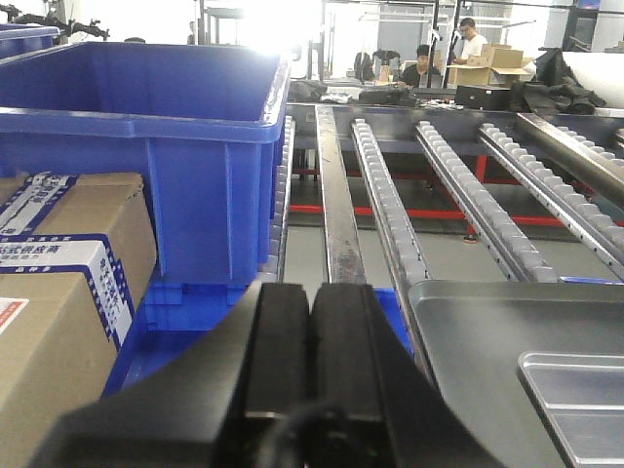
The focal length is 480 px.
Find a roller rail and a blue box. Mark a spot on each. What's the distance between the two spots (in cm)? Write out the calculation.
Roller rail: at (595, 228), depth ≈ 67.1 cm
Blue box: at (217, 148), depth ≈ 39.8 cm
Gap in the image plane ≈ 48.0 cm
Depth gap = 67.1 - 39.8 = 27.3 cm
Straight-line distance = sqrt(gap in the image plane^2 + depth gap^2) = sqrt(48.0^2 + 27.3^2) = 55.2 cm
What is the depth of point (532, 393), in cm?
37.4
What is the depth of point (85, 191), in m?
0.386
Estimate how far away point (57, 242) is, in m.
0.333
